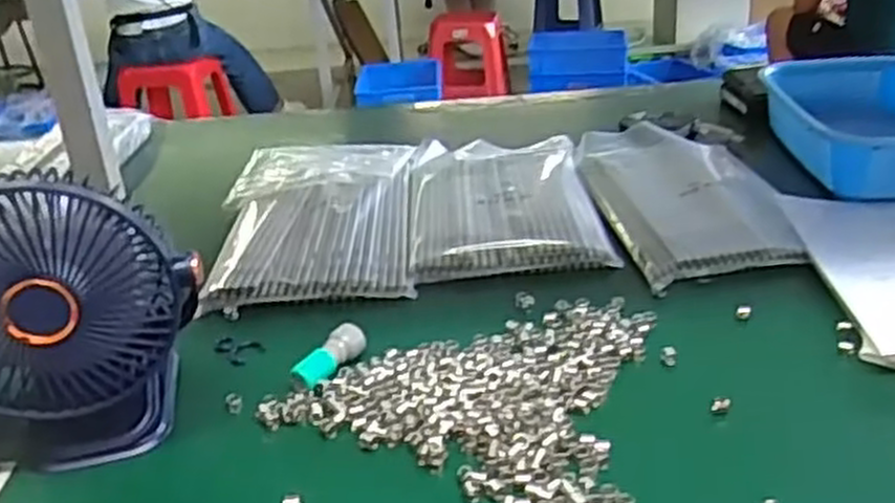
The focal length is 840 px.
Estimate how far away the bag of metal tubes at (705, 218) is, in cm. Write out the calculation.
Edges: (583, 136), (808, 260)
Actual size ≈ 26.1 cm
Size in the image = sqrt((808 - 583)^2 + (260 - 136)^2) = 257 px
Distance from the camera = focal length * actual size / size in the image = 840 * 26.1 / 257 = 85.3 cm
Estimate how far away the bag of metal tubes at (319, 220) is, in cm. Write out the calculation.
Edges: (199, 295), (416, 293)
Actual size ≈ 21.9 cm
Size in the image = sqrt((416 - 199)^2 + (295 - 293)^2) = 217 px
Distance from the camera = focal length * actual size / size in the image = 840 * 21.9 / 217 = 84.8 cm
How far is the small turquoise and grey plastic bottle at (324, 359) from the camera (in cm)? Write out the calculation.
Edges: (301, 382), (361, 328)
Actual size ≈ 5.9 cm
Size in the image = sqrt((361 - 301)^2 + (382 - 328)^2) = 81 px
Distance from the camera = focal length * actual size / size in the image = 840 * 5.9 / 81 = 61.2 cm
